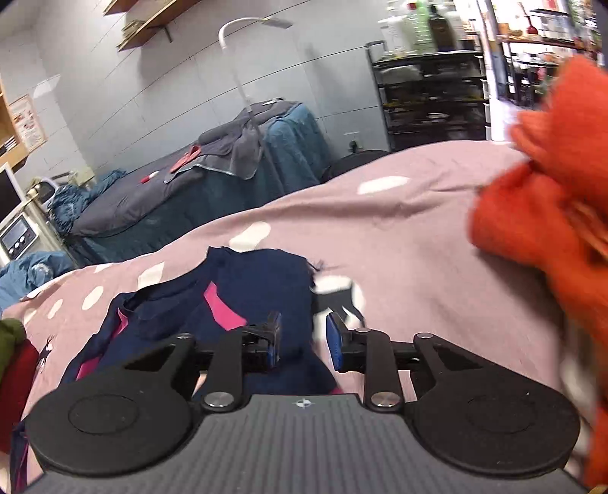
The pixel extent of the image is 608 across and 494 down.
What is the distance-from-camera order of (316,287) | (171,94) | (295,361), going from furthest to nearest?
(171,94)
(316,287)
(295,361)

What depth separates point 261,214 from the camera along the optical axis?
389 millimetres

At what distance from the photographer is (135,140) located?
169.9 cm

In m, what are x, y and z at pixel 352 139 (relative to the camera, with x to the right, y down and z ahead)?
(0.222, -0.534, 1.269)

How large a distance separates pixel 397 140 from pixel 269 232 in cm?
62.9

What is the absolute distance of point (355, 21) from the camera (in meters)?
0.882

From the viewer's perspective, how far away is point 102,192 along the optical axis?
5.880 feet

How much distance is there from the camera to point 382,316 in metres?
0.198

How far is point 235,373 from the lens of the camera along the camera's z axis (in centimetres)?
6.7

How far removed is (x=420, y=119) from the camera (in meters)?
0.733

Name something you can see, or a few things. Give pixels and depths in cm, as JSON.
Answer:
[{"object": "black shelf cart", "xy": [429, 95], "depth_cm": 66.7}, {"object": "orange garment", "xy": [543, 213], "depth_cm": 10.2}]

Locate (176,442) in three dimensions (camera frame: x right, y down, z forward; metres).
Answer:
(-0.024, 0.036, 0.040)

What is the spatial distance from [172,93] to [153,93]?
0.562 feet

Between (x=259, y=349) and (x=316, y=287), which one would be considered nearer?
(x=259, y=349)

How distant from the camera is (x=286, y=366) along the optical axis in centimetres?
18.9

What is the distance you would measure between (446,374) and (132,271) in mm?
553

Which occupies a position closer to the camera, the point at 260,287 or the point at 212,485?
the point at 212,485

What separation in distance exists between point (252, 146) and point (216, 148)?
0.119 m
